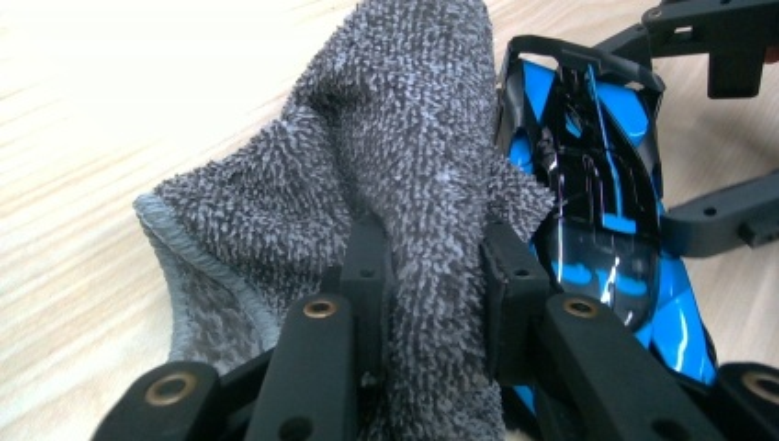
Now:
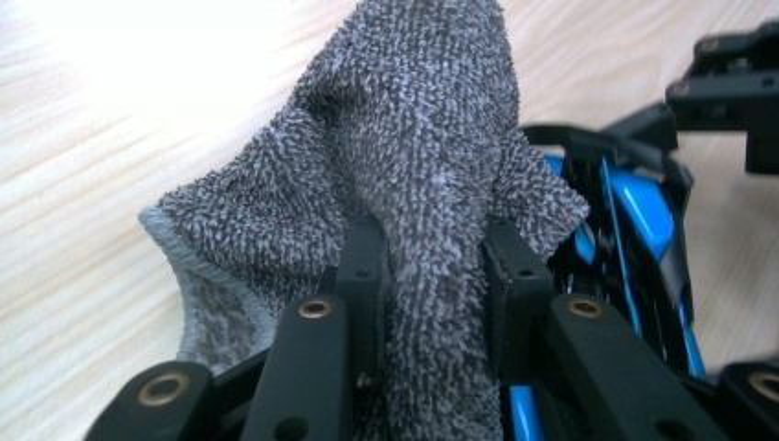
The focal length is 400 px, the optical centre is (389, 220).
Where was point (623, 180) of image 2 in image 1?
[607, 89]
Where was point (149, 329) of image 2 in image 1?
hidden
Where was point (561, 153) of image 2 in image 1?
[553, 65]
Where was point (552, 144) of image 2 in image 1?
[546, 54]
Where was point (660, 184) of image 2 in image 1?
[637, 92]
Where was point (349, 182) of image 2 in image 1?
moved
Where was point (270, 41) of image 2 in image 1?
out of view
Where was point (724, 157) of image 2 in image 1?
[693, 93]
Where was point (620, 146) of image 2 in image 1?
[603, 59]
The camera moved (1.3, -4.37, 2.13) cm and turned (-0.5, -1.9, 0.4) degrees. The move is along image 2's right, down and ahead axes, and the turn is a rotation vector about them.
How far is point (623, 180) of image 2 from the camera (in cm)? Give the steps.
Same point in image 1: (607, 89)
Lens distortion: small
With the camera's turn undone = (607, 89) rotated by (0.5, 1.9, -0.4) degrees = (624, 81)
Parallax in y = 81 − 180 = -99 px
Pixels from centre = 81 − 220 = -139 px
Depth = (focal length × move down − pixels from centre × move ahead) ÷ parallax = (400 × (-4.37) − (-139) × 2.13) ÷ (-99) = (-1748 − (-296.07)) ÷ (-99) = -1451.93 ÷ (-99) = 14.7 cm
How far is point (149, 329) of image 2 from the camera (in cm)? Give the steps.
Same point in image 1: hidden, so can't triangulate
Estimated depth ≈ 12.4 cm
